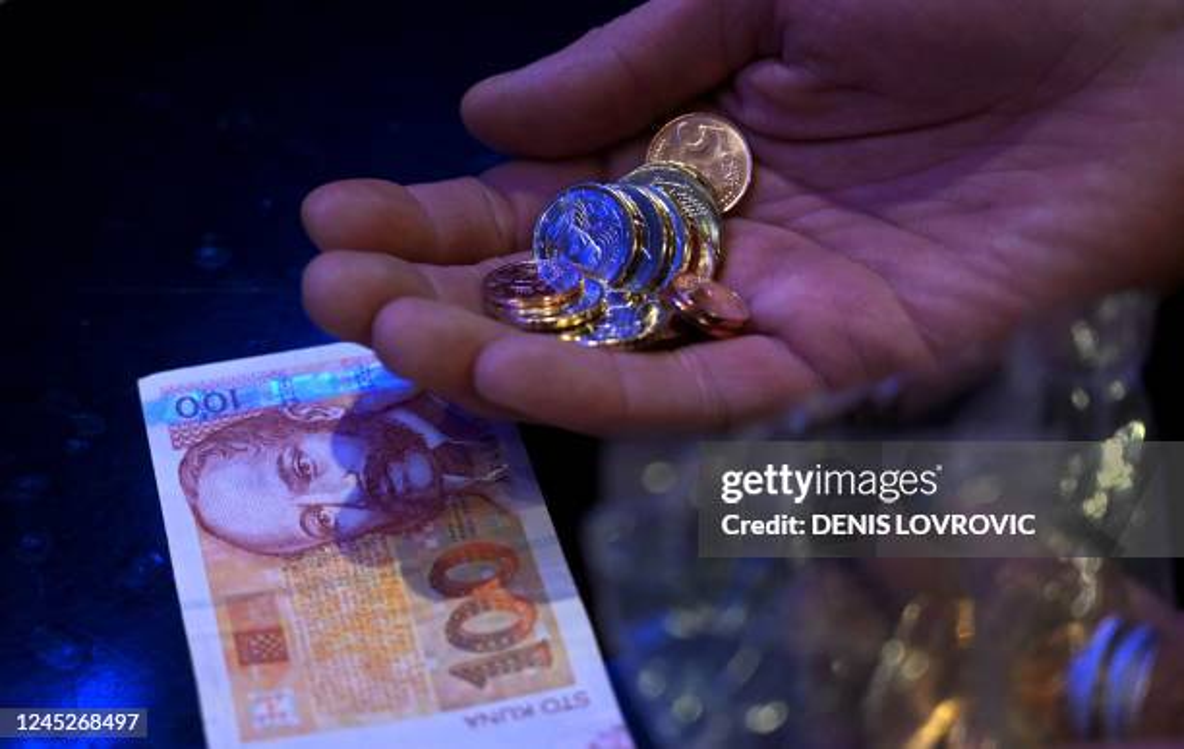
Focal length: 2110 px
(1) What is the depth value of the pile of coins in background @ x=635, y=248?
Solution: 15.7 in
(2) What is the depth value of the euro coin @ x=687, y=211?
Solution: 16.1 in
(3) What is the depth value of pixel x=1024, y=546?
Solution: 12.5 in
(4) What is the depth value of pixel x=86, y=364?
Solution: 15.7 in
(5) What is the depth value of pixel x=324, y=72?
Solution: 19.0 in
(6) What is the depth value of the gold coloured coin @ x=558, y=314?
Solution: 15.1 in
